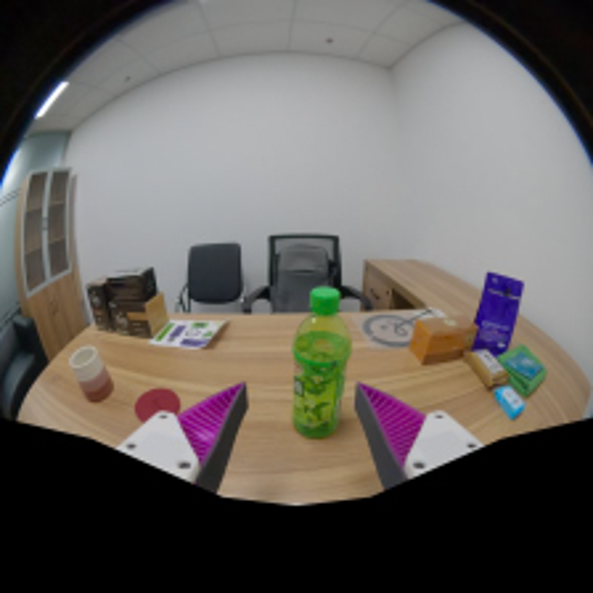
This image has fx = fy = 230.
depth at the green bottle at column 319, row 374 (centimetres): 22.2
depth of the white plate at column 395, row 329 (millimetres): 541
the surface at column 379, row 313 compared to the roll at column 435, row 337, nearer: roll at column 435, row 337
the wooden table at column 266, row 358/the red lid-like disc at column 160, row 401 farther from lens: wooden table
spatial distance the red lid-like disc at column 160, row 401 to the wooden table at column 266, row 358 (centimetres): 22.3
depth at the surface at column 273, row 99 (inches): 49.1
